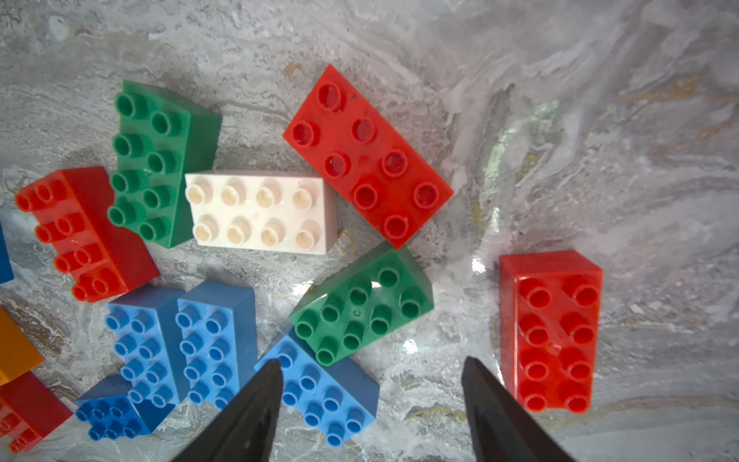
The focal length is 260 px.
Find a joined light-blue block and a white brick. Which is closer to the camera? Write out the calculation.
Joined light-blue block: pixel (335, 393), depth ~ 13.3 cm
White brick: pixel (275, 209), depth ~ 11.1 cm
Compare the depths: 11.1 < 13.3
Closer: white brick
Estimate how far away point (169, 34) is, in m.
0.117
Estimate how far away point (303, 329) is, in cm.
12.5
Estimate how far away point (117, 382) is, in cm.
18.1
